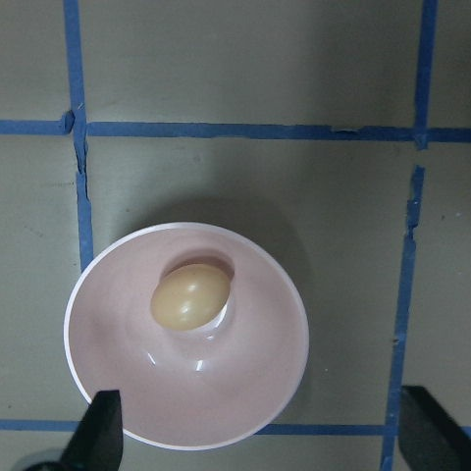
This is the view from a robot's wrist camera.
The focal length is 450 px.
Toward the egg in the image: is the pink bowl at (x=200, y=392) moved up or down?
up
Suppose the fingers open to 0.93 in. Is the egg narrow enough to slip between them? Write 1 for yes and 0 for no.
0
